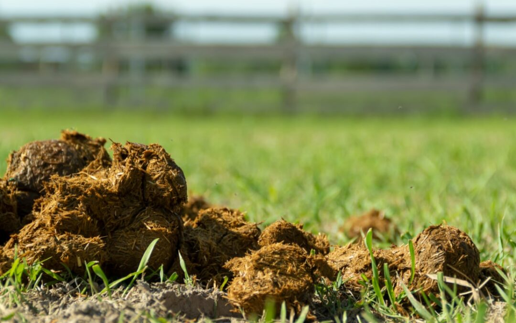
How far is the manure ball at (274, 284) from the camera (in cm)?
177.6
